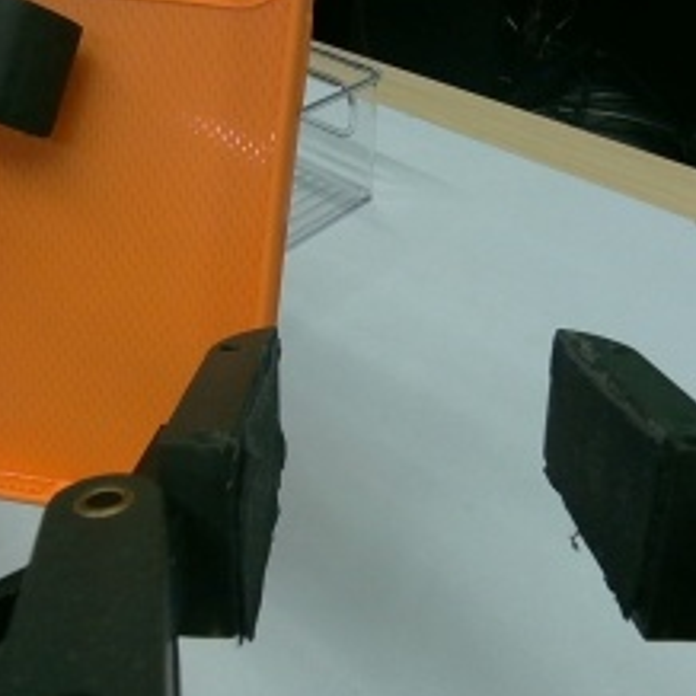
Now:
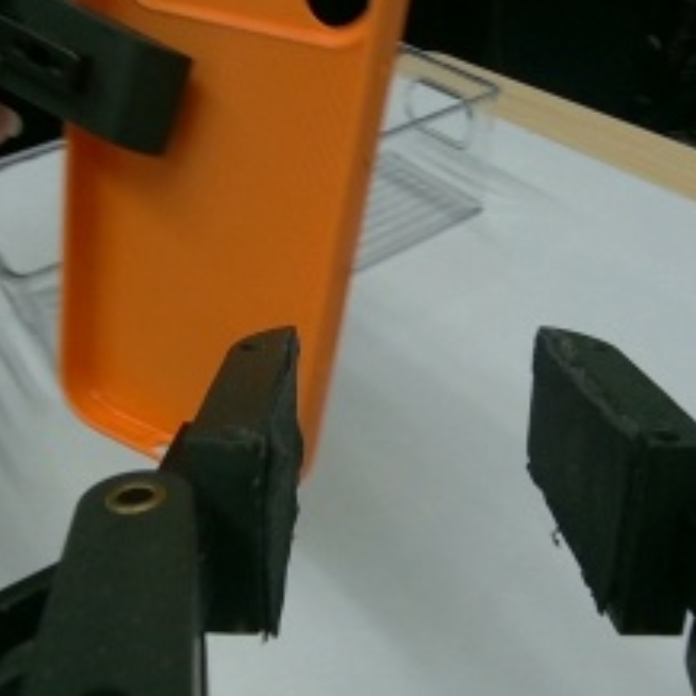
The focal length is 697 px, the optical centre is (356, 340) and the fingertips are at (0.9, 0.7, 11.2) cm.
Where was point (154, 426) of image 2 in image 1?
[37, 475]
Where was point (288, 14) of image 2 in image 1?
out of view
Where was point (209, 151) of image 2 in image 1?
[104, 130]
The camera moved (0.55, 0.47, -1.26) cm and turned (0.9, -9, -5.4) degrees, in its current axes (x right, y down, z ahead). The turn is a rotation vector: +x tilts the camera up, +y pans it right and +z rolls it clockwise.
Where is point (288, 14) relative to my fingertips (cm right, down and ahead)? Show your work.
Same point in image 1: out of view, so can't triangulate
Estimated depth ≈ 13.6 cm
Right of the camera = (x - centre x) × depth / focal length = (288 - 356) × 13.6 / 697 = -1.3 cm
Down from the camera = (y - centre y) × depth / focal length = (14 - 340) × 13.6 / 697 = -6.4 cm
From the fingertips = (right, down, depth) - fingertips = (-1.3, -6.4, 13.6) - (0.9, 0.7, 11.2) = (-2.2, -7.1, 2.4) cm
Would closing now pinch that exact spot? no
